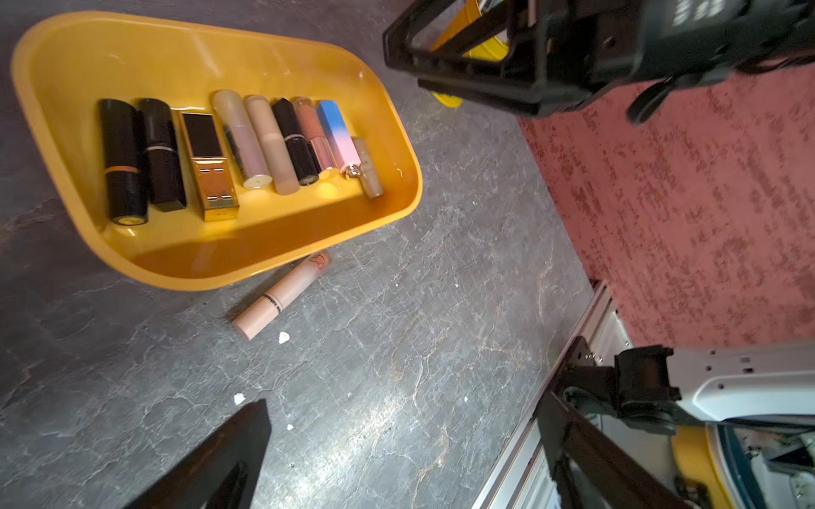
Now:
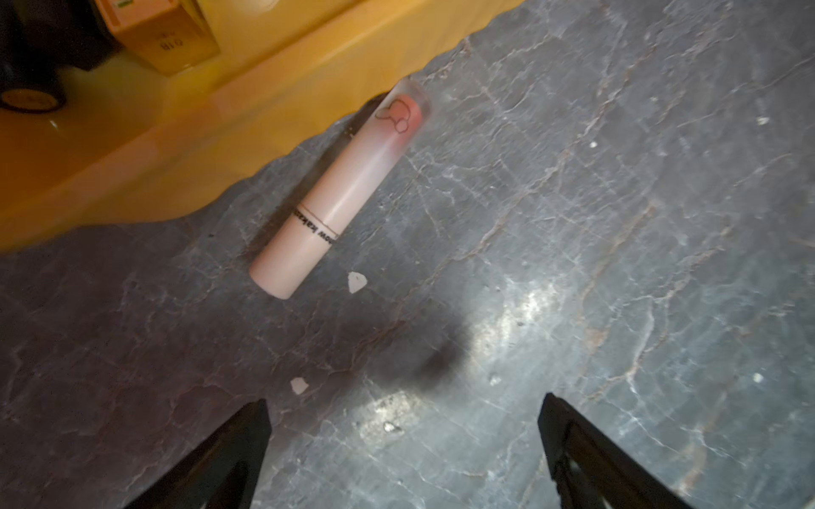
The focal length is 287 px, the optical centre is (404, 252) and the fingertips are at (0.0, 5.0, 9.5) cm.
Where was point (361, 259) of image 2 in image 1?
[288, 325]
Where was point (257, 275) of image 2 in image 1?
[241, 324]
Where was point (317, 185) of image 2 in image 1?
[277, 284]
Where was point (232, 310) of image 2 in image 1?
[207, 348]
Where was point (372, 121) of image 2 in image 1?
[307, 261]
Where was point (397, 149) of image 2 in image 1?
[316, 274]
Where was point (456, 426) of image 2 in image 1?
[328, 425]
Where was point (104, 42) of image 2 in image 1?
[185, 205]
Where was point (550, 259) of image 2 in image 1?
[379, 334]
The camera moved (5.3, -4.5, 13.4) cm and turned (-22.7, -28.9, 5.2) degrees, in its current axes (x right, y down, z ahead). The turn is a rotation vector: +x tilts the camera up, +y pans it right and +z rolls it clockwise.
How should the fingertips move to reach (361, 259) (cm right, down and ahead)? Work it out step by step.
Same point in image 1: (288, 325)
Lens distortion: small
Without the rotation = (288, 325) rotated by (22.7, 28.9, -5.2) degrees = (442, 209)
Disparity in x = 442 - 361 = 81 px
Pixels from centre = 442 - 404 = 38 px
Depth = (focal length × move right - pixels from centre × move ahead) / disparity = (287 × 5.3 - 38 × 13.4) / 81 = (1521.1 - 509.2) / 81 = 1011.9 / 81 = 12.5 cm
Right of the camera = (x - centre x) × depth / focal length = (361 - 404) × 12.5 / 287 = -1.9 cm
Down from the camera = (y - centre y) × depth / focal length = (259 - 252) × 12.5 / 287 = 0.3 cm
Offset = (right, down, depth) - fingertips = (-1.9, 0.3, 12.5) - (0.0, 5.0, 9.5) = (-1.9, -4.7, 3.0) cm
Would closing now pinch that exact spot? no
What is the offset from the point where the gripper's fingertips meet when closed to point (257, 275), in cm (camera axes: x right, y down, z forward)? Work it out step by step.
Same point in image 1: (241, 324)
Lens distortion: small
Without the rotation = (241, 324) rotated by (22.7, 28.9, -5.2) degrees = (404, 211)
Disparity in x = 404 - 257 = 147 px
Pixels from centre = 404 - 404 = 0 px
Depth = (focal length × move right - pixels from centre × move ahead) / disparity = (287 × 5.3 - 0 × 13.4) / 147 = (1521.1 - 0) / 147 = 1521.1 / 147 = 10.3 cm
Right of the camera = (x - centre x) × depth / focal length = (257 - 404) × 10.3 / 287 = -5.3 cm
Down from the camera = (y - centre y) × depth / focal length = (275 - 252) × 10.3 / 287 = 0.8 cm
Offset = (right, down, depth) - fingertips = (-5.3, 0.8, 10.3) - (0.0, 5.0, 9.5) = (-5.3, -4.2, 0.8) cm
Would closing now pinch that exact spot? no
